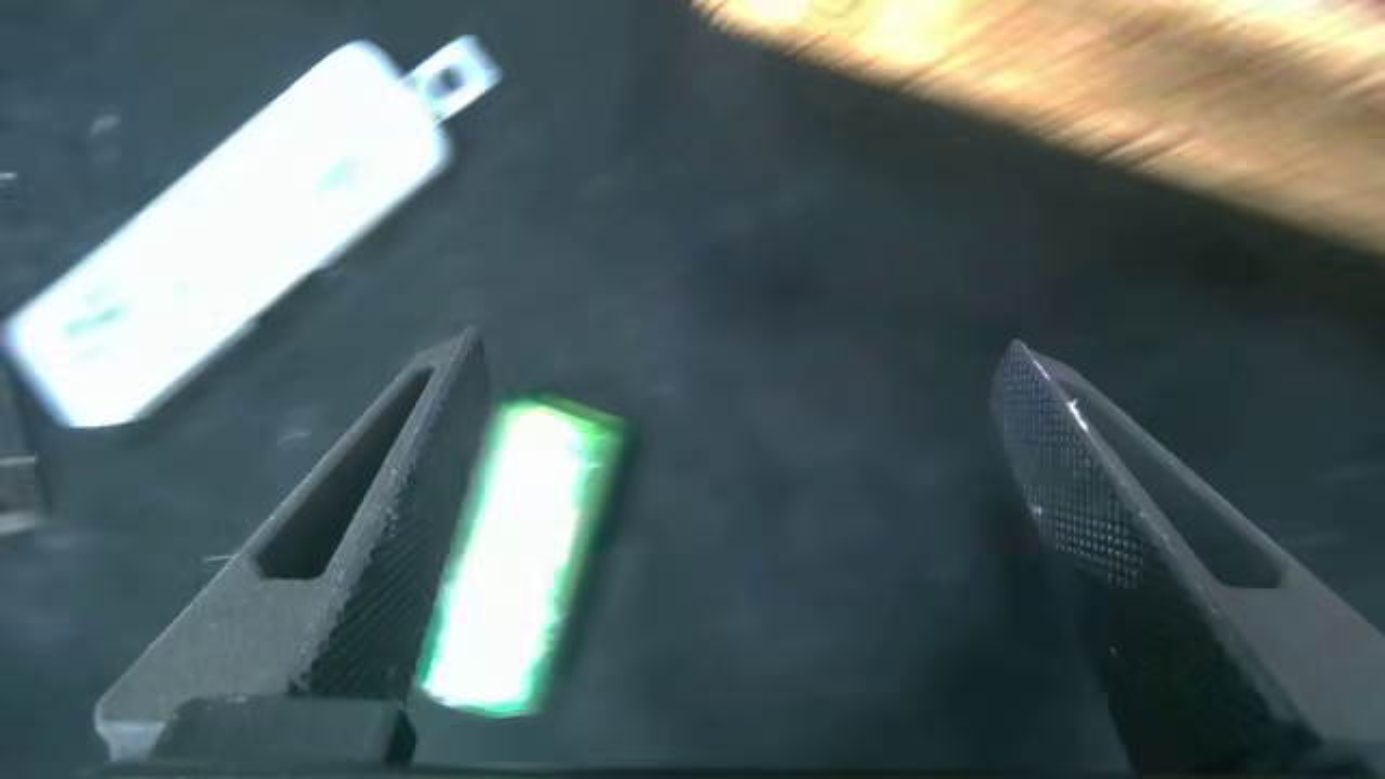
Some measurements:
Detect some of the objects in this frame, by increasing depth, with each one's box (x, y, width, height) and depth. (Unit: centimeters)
- gray metal part: [95, 331, 396, 431]; 7.0 cm
- gray metal part: [993, 342, 392, 428]; 7.1 cm
- wooden block: [697, 0, 688, 253]; 14.1 cm
- green rectangular block: [416, 398, 209, 318]; 17.6 cm
- white USB flash drive: [4, 37, 496, 389]; 17.8 cm

